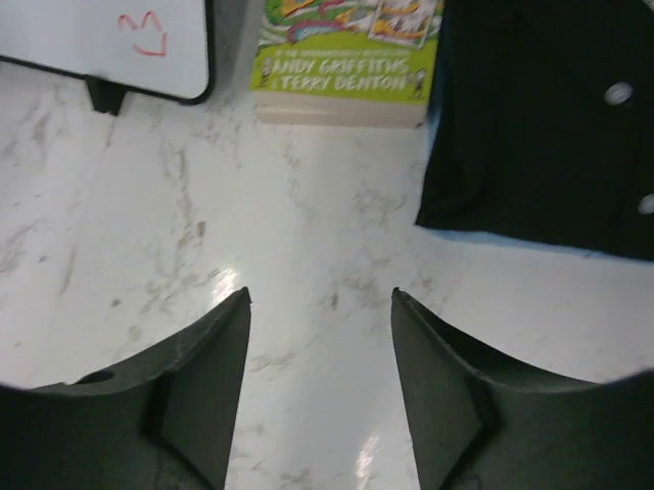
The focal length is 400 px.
The black shirt at (542,111) sits 0.259 m from the camera.
The range from the camera to the spot at pixel (262,440) is 0.321 m.
The spot at pixel (262,440) lies at a distance from the spot at pixel (431,192) of about 0.235 m.
The distance from the camera to the spot at pixel (402,348) comes out to 0.130 m.
From the look of it, the spot at pixel (76,307) is 0.352 m from the camera.
